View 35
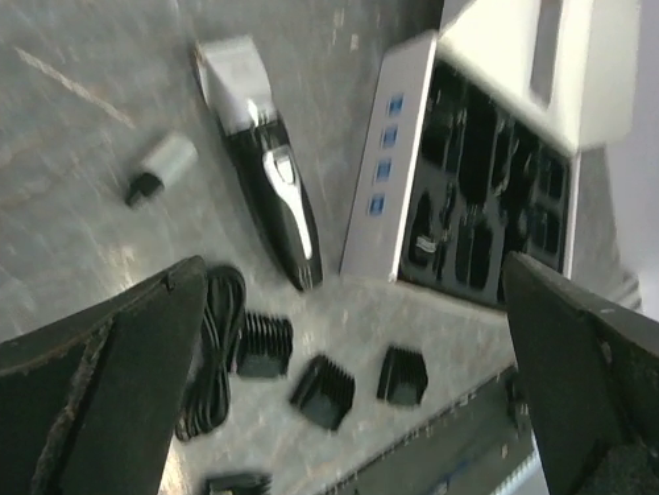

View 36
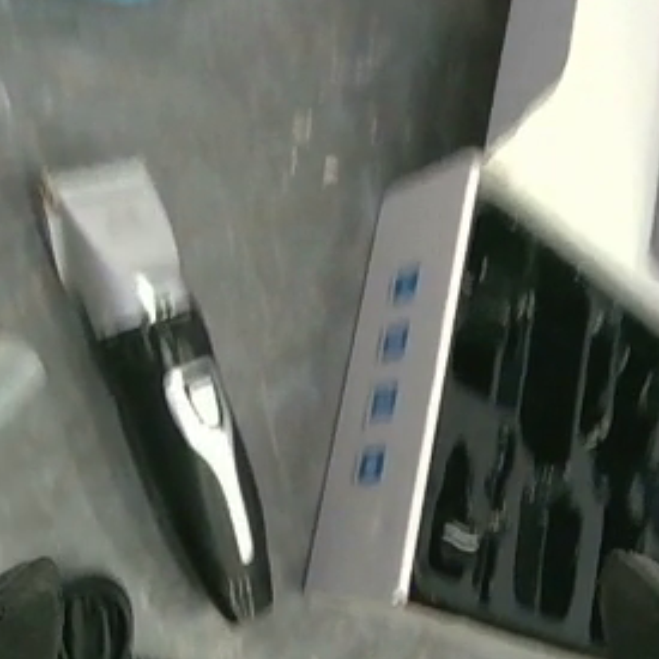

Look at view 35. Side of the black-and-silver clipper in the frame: left.
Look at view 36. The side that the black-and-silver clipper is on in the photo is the left.
